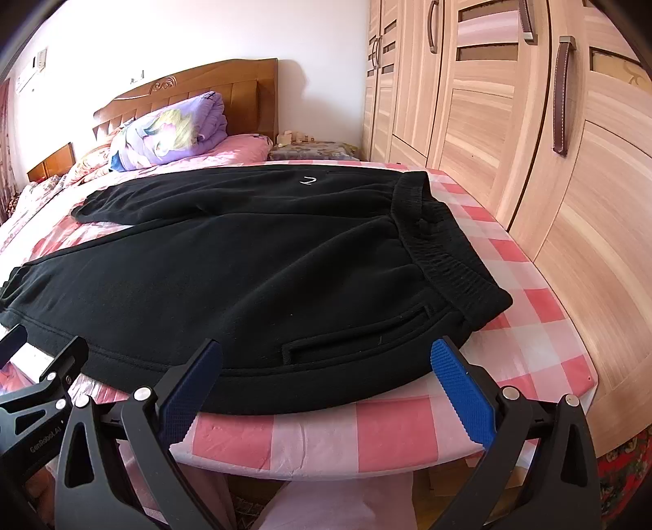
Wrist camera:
What is the Euclidean distance between the spot at pixel x=371, y=361 and the spot at pixel x=366, y=386? Answer in m. Number only.
Answer:
0.020
Distance from camera: which is greater, the spot at pixel x=540, y=293 or the spot at pixel x=354, y=170?
Answer:
spot at pixel x=354, y=170
does the camera sit more than 0.2 metres from the spot at pixel x=371, y=361
Return a boolean.
Answer:
False
Which of the two, the spot at pixel x=292, y=318 or the spot at pixel x=366, y=386, is further from the camera?
Answer:
spot at pixel x=292, y=318
What's the depth of the spot at pixel x=193, y=133 in this frame? Answer in m. Number only.
Answer:
1.021
Can you tell how far the spot at pixel x=294, y=122 is from the camera? Answer in m. Number only.
Answer:
1.640
